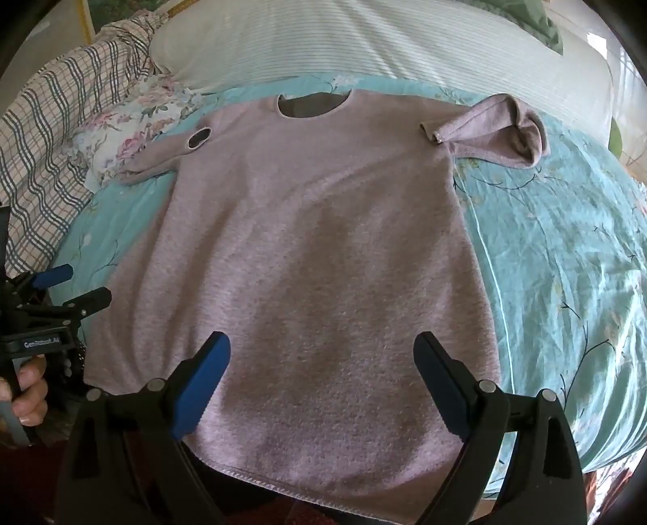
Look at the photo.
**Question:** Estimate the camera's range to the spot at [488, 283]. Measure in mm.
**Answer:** approx. 181 mm

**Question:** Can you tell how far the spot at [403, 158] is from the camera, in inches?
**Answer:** approx. 11.4 in

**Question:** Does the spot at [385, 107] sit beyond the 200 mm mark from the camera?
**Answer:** yes

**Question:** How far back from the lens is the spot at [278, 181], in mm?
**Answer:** approx. 294 mm

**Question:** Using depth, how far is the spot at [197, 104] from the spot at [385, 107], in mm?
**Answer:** approx. 592 mm

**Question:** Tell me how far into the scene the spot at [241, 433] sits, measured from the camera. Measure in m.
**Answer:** approx. 0.144 m

